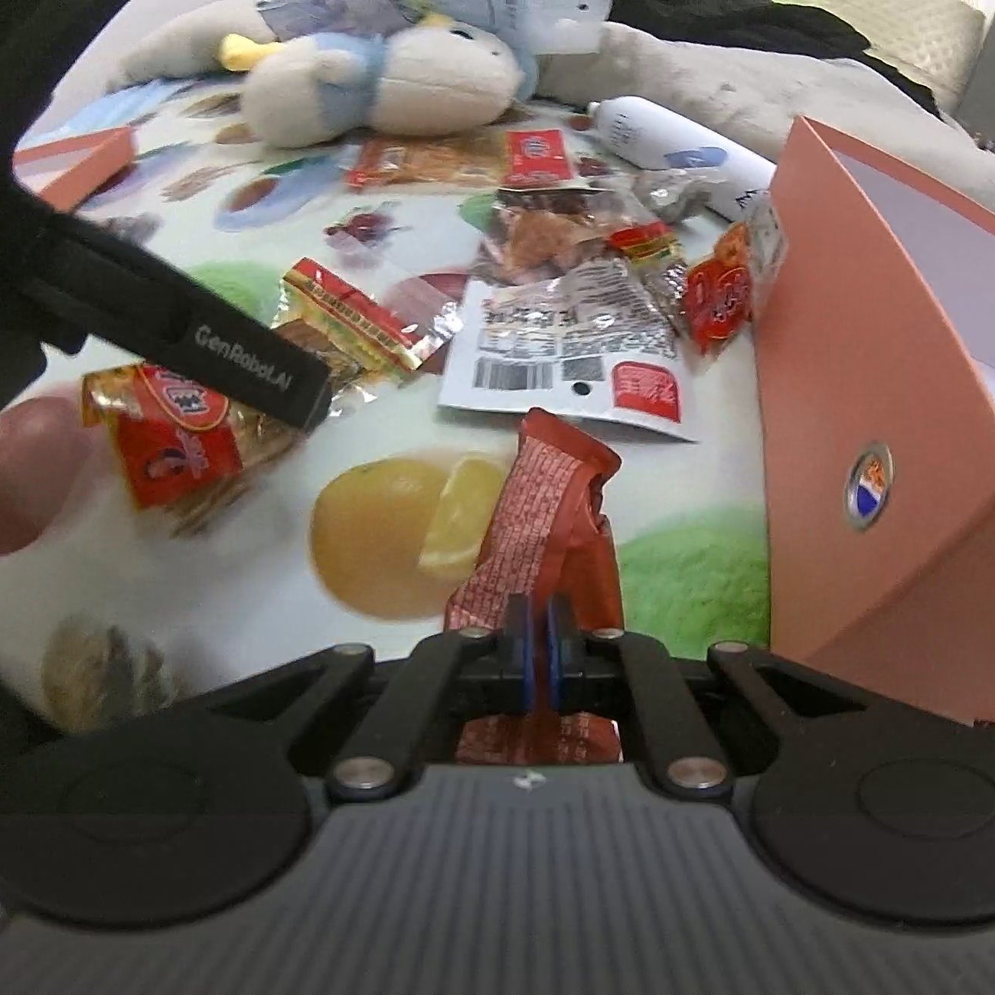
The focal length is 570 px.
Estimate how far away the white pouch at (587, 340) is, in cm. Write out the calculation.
True size: about 10.5 cm
Opposite edges: (463, 323), (683, 354)
Apparent size = sqrt((683 - 463)^2 + (354 - 323)^2) = 222 px
Depth = focal length * true size / apparent size = 570 * 10.5 / 222 = 27.0 cm
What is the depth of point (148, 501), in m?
0.174
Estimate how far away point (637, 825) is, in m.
0.048
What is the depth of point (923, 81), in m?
1.192
